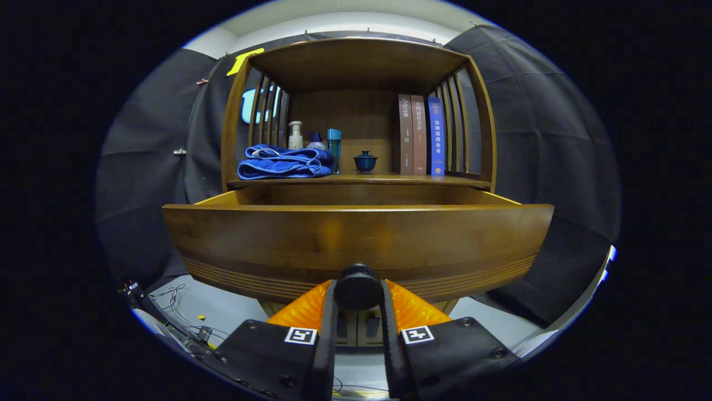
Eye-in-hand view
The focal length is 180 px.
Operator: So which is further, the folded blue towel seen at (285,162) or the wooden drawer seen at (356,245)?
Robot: The folded blue towel is further.
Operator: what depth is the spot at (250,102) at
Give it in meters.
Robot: The camera is 0.785m from the spot at (250,102).
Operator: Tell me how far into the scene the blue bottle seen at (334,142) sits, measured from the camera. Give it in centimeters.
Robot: Close to 47.8cm.
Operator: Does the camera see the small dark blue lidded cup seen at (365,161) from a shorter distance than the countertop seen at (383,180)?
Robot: nope
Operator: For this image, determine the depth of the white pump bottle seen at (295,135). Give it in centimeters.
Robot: Looks like 48.0cm.
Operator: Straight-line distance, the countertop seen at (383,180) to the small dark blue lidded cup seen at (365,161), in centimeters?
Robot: Best guess: 24.7cm.
